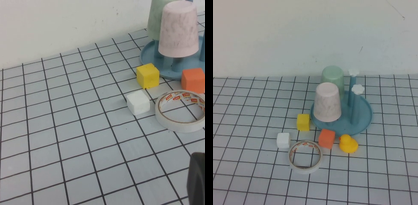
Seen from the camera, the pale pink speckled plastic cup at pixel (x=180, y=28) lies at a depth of 46.2 cm.
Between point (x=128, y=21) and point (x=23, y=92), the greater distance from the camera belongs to point (x=128, y=21).
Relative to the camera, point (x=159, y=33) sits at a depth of 51.9 cm.
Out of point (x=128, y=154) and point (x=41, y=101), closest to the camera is point (x=128, y=154).
